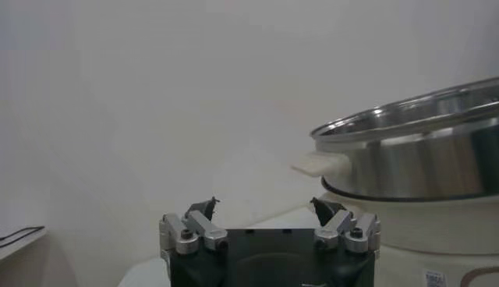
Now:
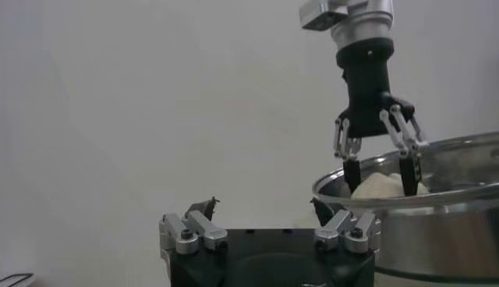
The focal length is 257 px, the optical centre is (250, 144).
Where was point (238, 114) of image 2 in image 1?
[237, 72]
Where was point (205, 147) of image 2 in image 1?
[204, 105]
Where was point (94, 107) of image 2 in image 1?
[91, 65]
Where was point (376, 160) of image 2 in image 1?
[373, 112]
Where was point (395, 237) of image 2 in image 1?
[386, 165]
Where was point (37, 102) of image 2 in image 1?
[31, 61]
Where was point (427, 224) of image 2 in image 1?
[416, 150]
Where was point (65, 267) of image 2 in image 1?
[74, 222]
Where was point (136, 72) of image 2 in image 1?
[131, 29]
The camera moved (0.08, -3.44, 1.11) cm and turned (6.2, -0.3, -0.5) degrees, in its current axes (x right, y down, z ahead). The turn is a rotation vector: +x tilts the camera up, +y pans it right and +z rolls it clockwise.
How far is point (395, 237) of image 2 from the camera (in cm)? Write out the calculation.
Same point in image 1: (386, 165)
Lens distortion: small
Without the rotation = (386, 165) rotated by (-6.2, 0.3, 0.5) degrees = (389, 195)
Shift in y = 195 − 237 = -42 px
Pixels from centre = 195 − 144 = 51 px
Depth = (focal length × move down − pixels from centre × move ahead) ÷ shift = (257 × (-3.44) − 51 × 1.11) ÷ (-42) = (-884.08 − 56.61) ÷ (-42) = -940.69 ÷ (-42) = 22.4 cm
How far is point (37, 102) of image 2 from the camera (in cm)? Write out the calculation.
Same point in image 1: (31, 61)
Lens distortion: small
Without the rotation = (31, 61) rotated by (-6.2, 0.3, 0.5) degrees = (40, 89)
Shift in y = 89 − 102 = -13 px
Pixels from centre = 89 − 144 = -55 px
Depth = (focal length × move down − pixels from centre × move ahead) ÷ shift = (257 × (-3.44) − (-55) × 1.11) ÷ (-13) = (-884.08 − (-61.05)) ÷ (-13) = -823.03 ÷ (-13) = 63.3 cm
